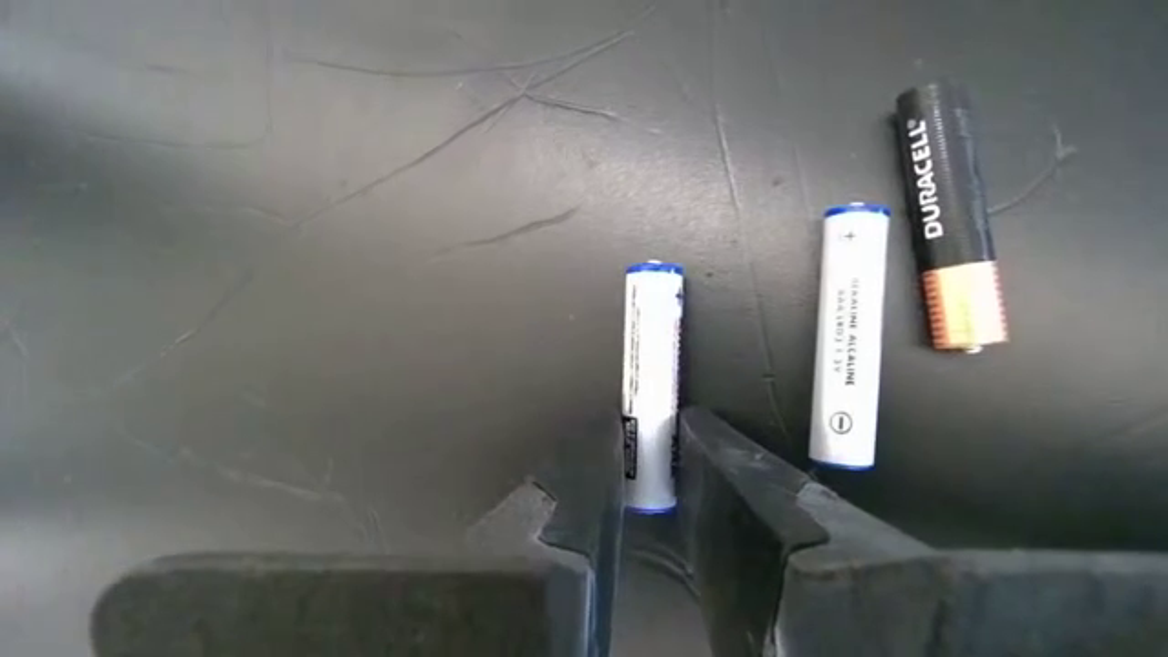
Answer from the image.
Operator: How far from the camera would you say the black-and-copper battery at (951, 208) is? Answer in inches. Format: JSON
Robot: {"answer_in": 3.9}
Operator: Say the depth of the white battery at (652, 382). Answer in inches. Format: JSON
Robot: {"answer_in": 4.2}
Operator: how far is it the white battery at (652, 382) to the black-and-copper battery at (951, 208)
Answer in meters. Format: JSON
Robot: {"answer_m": 0.057}
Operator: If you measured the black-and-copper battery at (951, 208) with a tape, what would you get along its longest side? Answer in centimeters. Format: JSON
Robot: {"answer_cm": 4.5}
